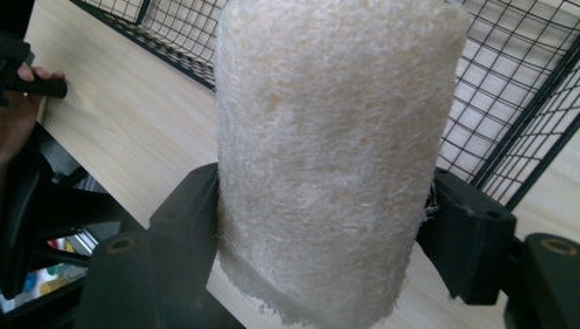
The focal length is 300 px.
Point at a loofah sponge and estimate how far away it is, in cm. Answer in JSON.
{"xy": [335, 67], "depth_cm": 5.4}
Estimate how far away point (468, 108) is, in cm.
20.5
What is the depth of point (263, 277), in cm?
7.8
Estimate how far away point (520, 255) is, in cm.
6.7
